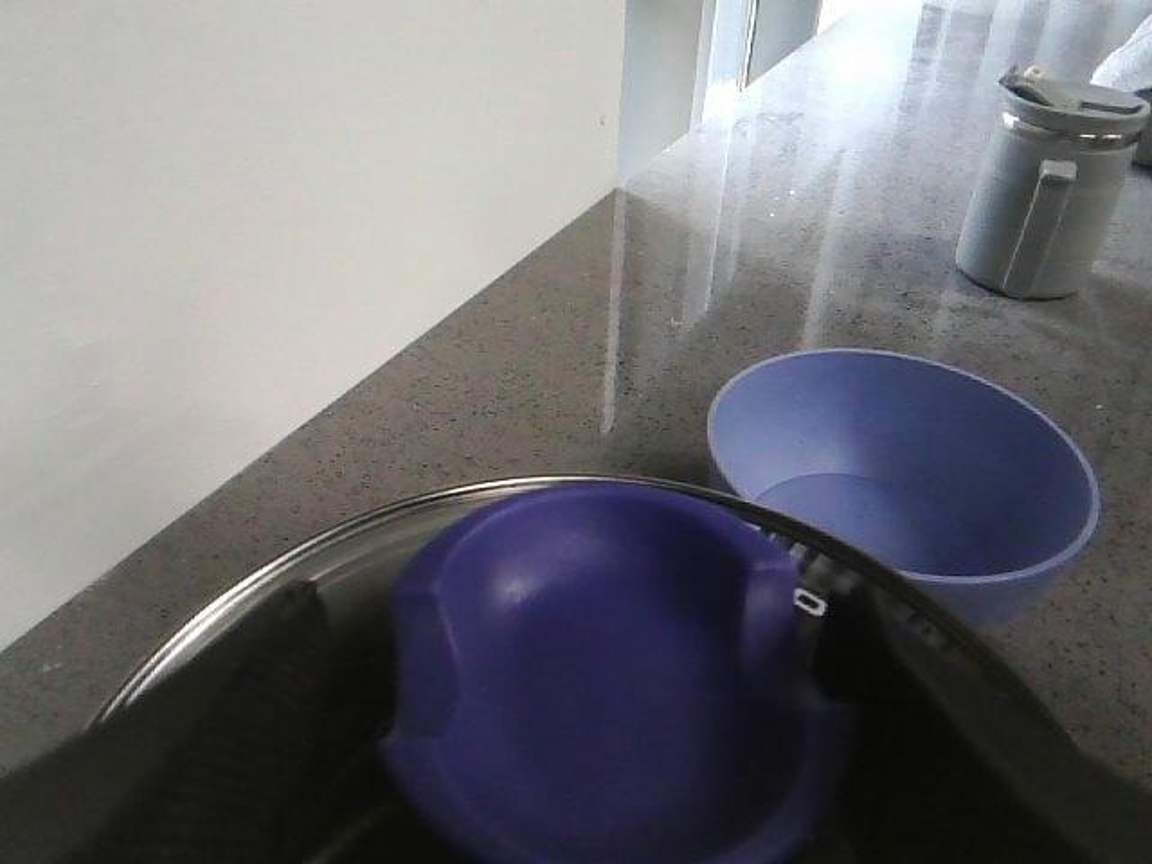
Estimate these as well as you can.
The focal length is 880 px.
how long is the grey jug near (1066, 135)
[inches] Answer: 5.6 inches
